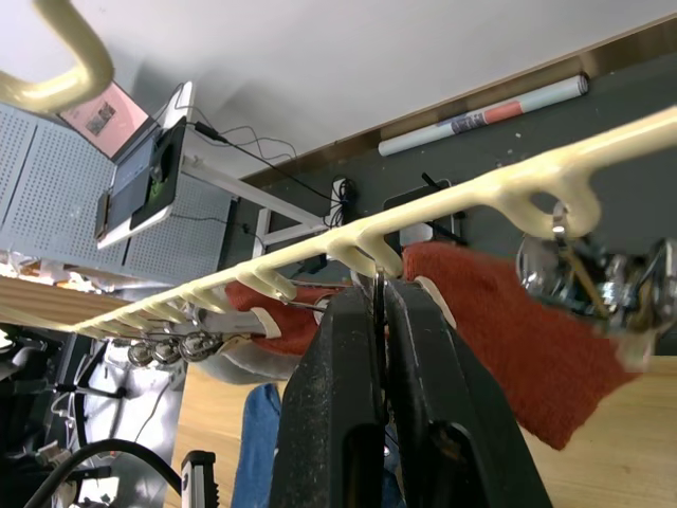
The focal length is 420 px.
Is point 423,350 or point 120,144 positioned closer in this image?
point 423,350

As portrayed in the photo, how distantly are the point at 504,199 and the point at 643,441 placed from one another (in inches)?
12.31

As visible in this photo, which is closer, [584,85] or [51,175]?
[584,85]

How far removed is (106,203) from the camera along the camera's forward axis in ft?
4.239

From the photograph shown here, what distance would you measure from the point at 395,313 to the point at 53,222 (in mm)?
1643

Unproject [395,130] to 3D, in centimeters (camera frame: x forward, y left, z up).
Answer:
(130.0, -18.9, 38.2)

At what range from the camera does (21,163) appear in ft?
4.393

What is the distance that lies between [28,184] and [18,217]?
11.3 cm

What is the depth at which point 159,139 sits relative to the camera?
106.9cm

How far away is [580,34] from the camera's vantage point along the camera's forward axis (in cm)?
89.6

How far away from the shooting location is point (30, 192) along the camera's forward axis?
4.443ft

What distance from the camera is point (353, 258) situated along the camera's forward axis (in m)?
0.106

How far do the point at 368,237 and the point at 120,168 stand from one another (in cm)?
138.1

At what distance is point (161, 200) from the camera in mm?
975

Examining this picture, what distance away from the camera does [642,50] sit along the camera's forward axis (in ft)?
2.962

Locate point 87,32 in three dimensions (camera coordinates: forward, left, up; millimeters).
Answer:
(97, 59, 52)

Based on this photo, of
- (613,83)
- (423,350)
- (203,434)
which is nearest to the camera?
(423,350)
